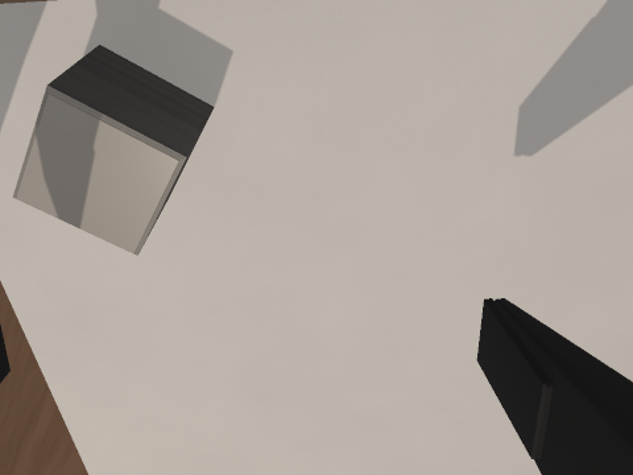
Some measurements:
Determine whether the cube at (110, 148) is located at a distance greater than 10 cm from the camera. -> Yes.
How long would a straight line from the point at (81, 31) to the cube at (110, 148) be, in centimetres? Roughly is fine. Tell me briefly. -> Around 4 cm, point to point.
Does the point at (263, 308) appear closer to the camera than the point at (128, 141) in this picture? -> No.
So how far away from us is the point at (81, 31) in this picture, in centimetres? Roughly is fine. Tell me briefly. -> 15 cm from the camera.
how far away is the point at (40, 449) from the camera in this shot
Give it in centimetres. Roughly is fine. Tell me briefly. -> I'd estimate 25 cm.
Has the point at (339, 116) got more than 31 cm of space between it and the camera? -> No.
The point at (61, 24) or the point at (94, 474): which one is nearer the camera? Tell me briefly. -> Closer: the point at (61, 24)
